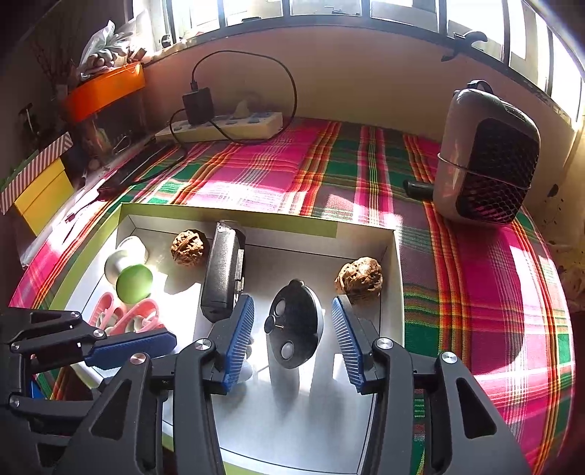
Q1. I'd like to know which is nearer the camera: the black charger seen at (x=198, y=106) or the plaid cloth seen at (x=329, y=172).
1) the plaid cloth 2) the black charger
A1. 1

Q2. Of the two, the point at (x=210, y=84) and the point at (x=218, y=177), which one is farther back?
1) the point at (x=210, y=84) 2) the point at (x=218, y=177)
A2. 1

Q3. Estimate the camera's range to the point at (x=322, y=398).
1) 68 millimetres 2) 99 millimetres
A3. 2

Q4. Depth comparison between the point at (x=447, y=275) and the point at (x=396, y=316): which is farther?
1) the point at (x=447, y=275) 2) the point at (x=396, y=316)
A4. 1

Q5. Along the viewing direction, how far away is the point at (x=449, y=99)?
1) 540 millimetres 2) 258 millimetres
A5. 2

